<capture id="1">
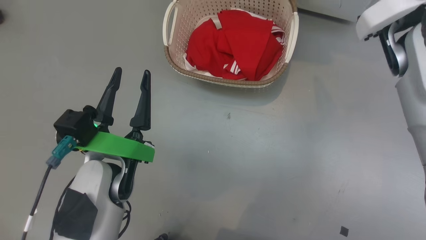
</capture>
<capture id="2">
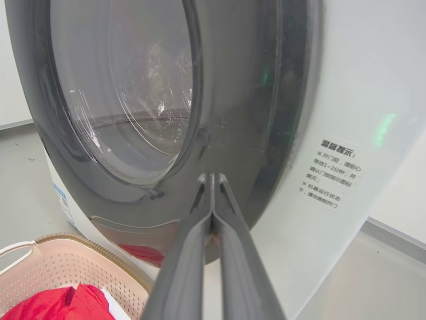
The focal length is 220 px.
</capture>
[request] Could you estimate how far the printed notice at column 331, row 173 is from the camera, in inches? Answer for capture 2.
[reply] 6.2 inches.
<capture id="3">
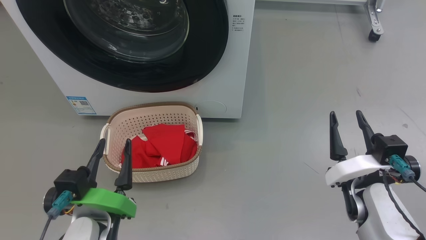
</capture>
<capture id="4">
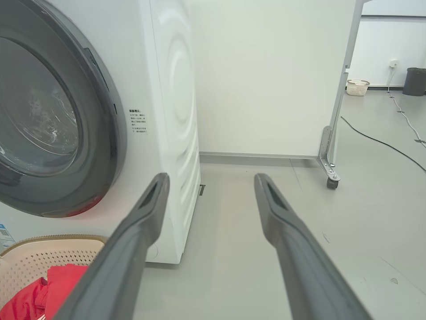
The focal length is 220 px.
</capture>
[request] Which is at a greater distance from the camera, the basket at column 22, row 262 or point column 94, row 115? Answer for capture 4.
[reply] I think the basket at column 22, row 262.
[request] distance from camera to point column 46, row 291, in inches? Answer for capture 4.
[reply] About 17.6 inches.
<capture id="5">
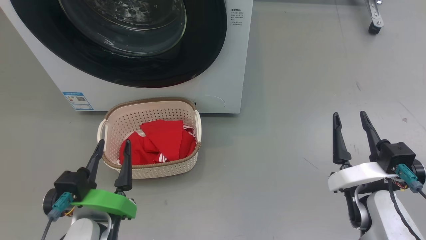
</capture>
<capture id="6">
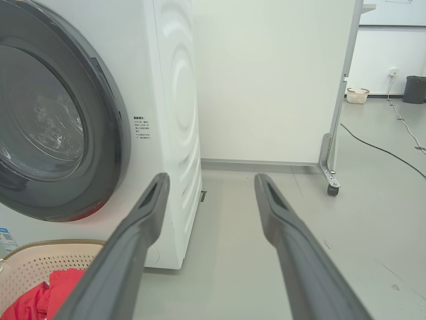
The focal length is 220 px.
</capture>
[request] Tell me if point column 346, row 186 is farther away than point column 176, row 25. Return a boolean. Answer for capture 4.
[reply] true
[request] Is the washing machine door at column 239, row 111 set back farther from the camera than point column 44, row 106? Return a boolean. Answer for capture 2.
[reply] false
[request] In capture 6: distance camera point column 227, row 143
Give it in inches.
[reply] It's roughly 41.0 inches from the lens.
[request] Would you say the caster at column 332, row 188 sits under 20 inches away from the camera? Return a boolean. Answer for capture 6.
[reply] false
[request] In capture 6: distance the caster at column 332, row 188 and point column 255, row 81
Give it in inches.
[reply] I'd say 20.5 inches.
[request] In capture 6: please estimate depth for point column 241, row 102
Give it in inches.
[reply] It's about 37.5 inches away.
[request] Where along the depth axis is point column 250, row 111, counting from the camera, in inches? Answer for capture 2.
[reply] Close to 5.8 inches.
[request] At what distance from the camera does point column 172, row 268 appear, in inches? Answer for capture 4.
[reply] Around 22.9 inches.
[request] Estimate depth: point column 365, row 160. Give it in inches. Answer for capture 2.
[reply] It's roughly 5.7 inches from the lens.
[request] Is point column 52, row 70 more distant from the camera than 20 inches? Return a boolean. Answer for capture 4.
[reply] false
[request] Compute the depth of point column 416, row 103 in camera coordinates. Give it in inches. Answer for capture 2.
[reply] Somewhere near 5.0 inches.
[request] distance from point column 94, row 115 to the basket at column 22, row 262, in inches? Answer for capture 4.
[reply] About 17.7 inches, straight-line.
